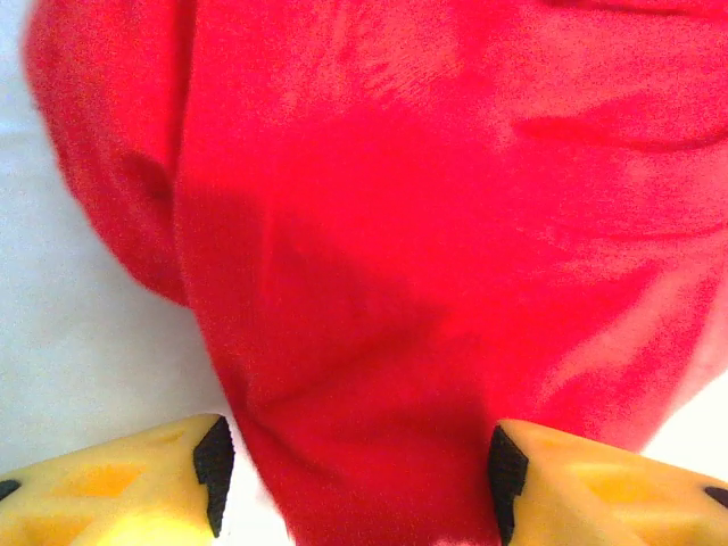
<question>Check: the red cloth at <432, 228> nearer than 200mm to camera?</question>
<answer>Yes</answer>
<question>Work out how far pixel <429, 290> is from the camera's viewpoint. Measure in millimetres. Roughly is fine.</question>
<answer>99mm</answer>
<question>Estimate the camera's range to pixel <350, 430>. Measure in millimetres. Roughly is fine.</question>
<answer>96mm</answer>
<question>depth from camera for pixel <280, 158>
Measure in millimetres. Roughly is fine.</question>
<answer>89mm</answer>
<question>Estimate how far the red cloth at <432, 228> lies from pixel <280, 158> in the physical scene. Measure in millimetres. Roughly is fine.</question>
<answer>36mm</answer>
<question>How far is pixel <456, 94> from where the picture was taken? Measure in millimetres. Roughly is fine.</question>
<answer>97mm</answer>
<question>Could you estimate how far pixel <586, 176> is from the camera? Measure in millimetres. Roughly is fine.</question>
<answer>106mm</answer>
<question>Would pixel <636, 48> be more than 200mm from the camera in this shot?</question>
<answer>No</answer>
